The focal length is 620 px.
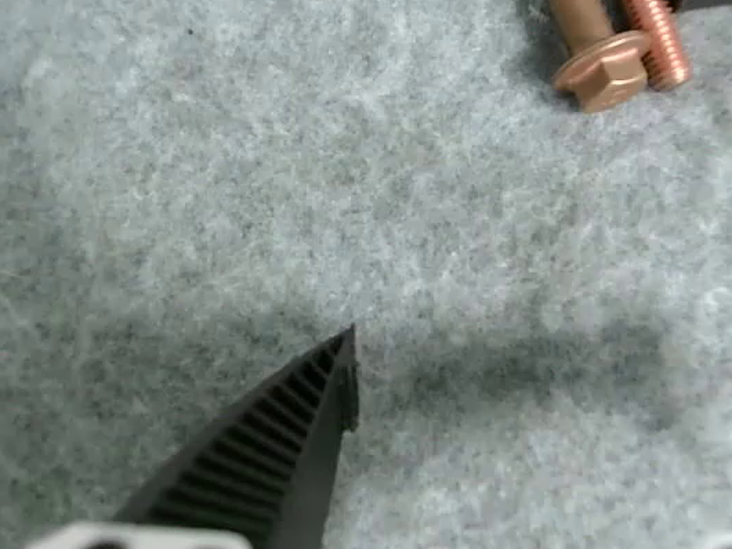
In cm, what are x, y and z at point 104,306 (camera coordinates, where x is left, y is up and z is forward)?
(5.7, -0.7, 14.0)

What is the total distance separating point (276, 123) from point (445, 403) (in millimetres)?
71

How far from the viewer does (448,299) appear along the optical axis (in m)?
0.13

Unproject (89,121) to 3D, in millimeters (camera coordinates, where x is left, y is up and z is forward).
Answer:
(62, 35, 143)

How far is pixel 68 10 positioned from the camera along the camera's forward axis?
0.14 m

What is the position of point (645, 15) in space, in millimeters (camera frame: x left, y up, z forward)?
(-58, 53, 125)

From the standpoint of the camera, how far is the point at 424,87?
13.6cm

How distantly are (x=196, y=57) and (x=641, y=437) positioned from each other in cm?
12.7

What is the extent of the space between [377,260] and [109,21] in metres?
0.08

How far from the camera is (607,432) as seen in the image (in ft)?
0.42

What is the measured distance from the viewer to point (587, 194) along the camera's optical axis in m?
0.13

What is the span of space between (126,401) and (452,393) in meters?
0.07

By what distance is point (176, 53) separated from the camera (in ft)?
0.47

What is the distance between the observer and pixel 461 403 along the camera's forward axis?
13.2 centimetres

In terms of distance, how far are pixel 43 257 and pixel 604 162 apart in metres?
0.12

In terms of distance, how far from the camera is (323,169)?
137 mm

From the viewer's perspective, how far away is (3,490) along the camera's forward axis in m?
0.14

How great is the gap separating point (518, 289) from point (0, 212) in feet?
0.38
